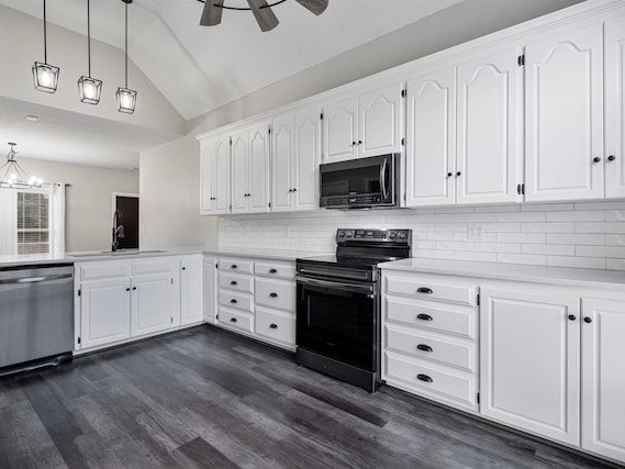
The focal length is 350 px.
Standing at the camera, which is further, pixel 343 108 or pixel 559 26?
pixel 343 108

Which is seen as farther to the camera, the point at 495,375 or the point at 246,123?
the point at 246,123

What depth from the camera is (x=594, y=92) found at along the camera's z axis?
1894 mm

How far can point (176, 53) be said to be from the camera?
442cm

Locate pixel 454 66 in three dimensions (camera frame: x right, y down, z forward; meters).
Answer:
(0.97, -1.15, 2.37)

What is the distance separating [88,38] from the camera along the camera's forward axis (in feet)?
13.3

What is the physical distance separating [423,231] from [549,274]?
3.48 feet

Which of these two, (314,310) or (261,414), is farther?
(314,310)

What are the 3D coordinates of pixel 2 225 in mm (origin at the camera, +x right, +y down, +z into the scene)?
(-6070, -173, 6772)

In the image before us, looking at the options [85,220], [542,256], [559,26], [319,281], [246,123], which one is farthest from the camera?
[85,220]

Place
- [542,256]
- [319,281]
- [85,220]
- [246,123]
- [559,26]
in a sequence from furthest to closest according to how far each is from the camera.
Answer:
[85,220] → [246,123] → [319,281] → [542,256] → [559,26]

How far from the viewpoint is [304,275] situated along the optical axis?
2953 mm

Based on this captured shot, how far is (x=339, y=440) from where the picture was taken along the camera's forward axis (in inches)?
76.9

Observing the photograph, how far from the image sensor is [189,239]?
5314mm

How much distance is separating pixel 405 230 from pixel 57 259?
3053 millimetres

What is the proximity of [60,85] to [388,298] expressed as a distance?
4432 millimetres

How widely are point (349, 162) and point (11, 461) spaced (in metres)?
2.83

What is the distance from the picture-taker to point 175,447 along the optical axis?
1.91 m

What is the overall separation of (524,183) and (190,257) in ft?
11.1

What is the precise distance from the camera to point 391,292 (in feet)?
8.08

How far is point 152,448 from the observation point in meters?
1.90

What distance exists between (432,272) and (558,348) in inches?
29.9

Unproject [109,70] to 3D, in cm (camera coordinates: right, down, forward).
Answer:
(-263, -212, 448)
